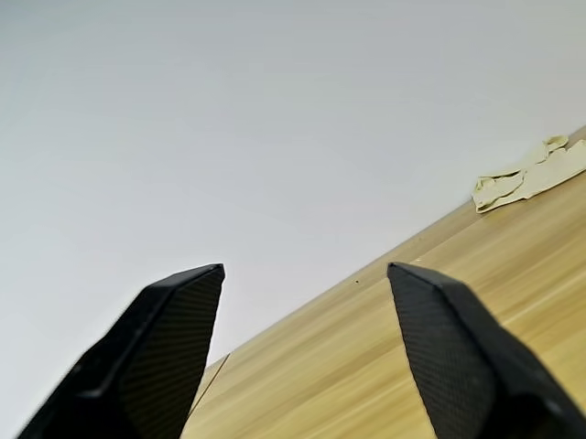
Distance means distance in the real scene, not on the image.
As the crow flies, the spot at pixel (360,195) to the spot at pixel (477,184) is 25 centimetres.
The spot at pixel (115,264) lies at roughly 62 centimetres from the camera.
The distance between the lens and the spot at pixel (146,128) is 57 centimetres.
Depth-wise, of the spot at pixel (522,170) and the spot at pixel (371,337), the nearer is the spot at pixel (371,337).
